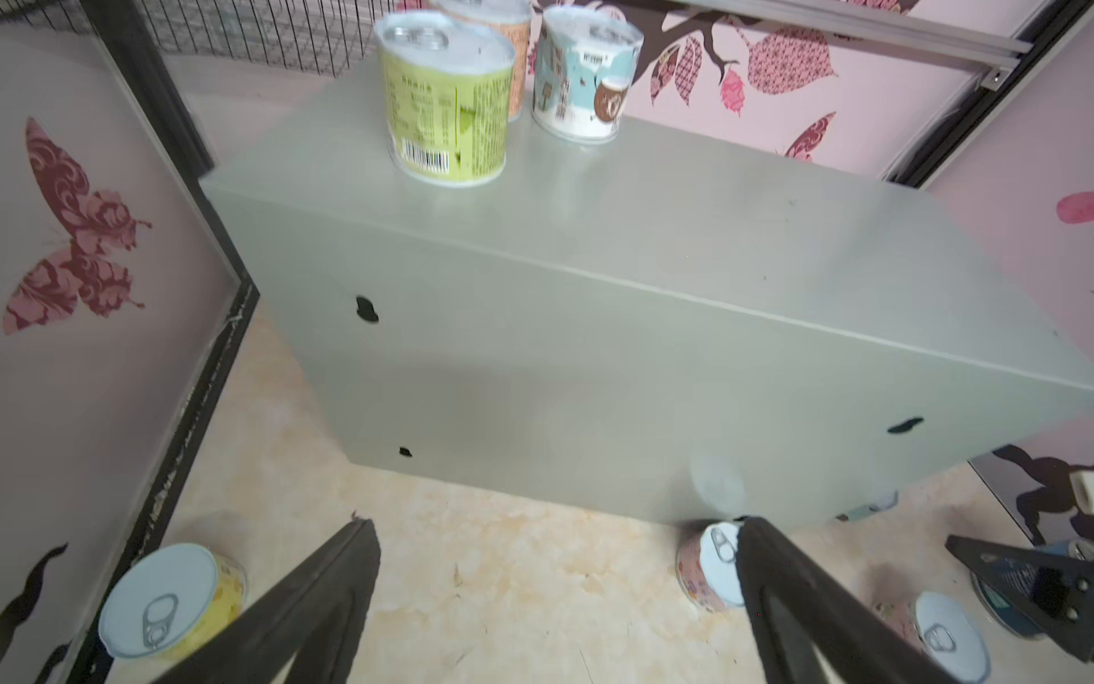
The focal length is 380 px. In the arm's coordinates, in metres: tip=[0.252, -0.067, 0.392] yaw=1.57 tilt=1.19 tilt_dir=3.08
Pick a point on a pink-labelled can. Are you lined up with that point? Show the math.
Pink-labelled can: at (704, 557)
Where the gripper would land if it went straight down: (497, 649)
Gap right in the picture ≈ 0.213 m
Gap up in the picture ≈ 0.069 m
Picture right, in the arm's axes = (cos(yaw), sin(yaw)) = (cos(1.57), sin(1.57)) = (0.001, 1.000)
Picture up, in the arm's axes = (-sin(yaw), cos(yaw)) = (-1.000, 0.001)
Move = gap right × picture right + gap up × picture up = 0.213 × (0.001, 1.000) + 0.069 × (-1.000, 0.001) = (-0.069, 0.213) m
Target = tip + move = (0.252, -0.067) + (-0.069, 0.213) = (0.183, 0.146) m
Distance to move = √((-0.069)² + 0.213²) = 0.224 m
Lined up (within 0.02 m)? 0.224 ≥ 0.02, so no
